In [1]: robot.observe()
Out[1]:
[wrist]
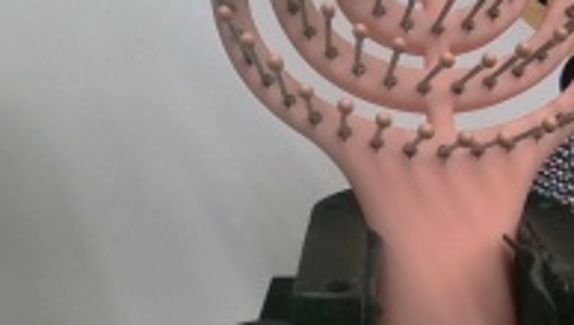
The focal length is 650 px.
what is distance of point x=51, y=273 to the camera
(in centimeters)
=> 21 centimetres
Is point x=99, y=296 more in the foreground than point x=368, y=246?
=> No
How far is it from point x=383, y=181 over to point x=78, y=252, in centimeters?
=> 15 centimetres
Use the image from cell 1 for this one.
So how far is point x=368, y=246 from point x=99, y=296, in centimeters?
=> 14 centimetres
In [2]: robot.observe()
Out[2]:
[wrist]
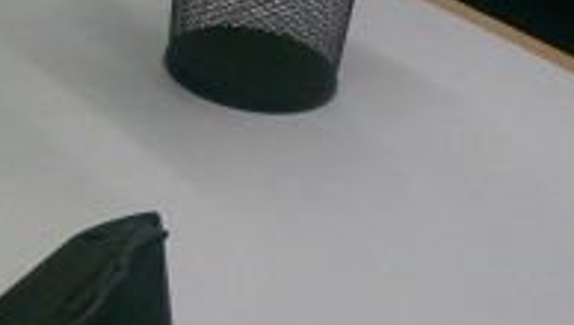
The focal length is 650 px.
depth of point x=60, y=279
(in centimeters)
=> 8 centimetres
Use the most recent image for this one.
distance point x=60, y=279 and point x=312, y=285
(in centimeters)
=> 13 centimetres
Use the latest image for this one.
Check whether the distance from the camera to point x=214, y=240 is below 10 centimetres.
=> No
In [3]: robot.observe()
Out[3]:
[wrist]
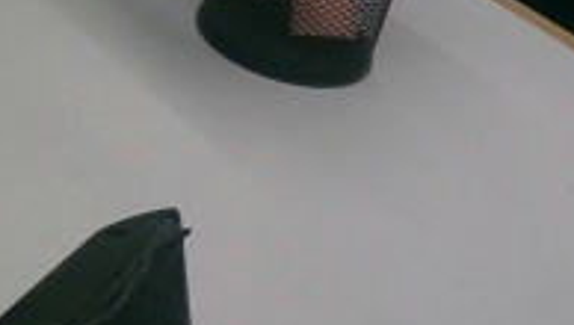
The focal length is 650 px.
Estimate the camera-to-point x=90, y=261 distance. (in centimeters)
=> 8 centimetres
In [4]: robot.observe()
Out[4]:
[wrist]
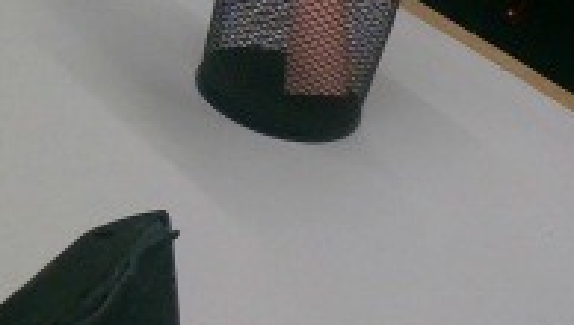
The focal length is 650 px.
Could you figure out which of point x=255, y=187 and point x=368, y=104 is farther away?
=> Point x=368, y=104
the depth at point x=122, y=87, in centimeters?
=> 30 centimetres
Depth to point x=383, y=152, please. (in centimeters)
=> 31 centimetres
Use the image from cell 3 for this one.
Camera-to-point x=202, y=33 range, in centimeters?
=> 29 centimetres
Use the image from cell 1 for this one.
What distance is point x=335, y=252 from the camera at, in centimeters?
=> 8 centimetres
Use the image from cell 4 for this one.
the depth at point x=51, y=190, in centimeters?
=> 23 centimetres
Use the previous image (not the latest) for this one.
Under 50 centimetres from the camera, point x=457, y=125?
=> Yes
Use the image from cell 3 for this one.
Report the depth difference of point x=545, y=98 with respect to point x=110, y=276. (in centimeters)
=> 26 centimetres
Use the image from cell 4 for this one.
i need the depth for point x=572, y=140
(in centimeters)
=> 39 centimetres
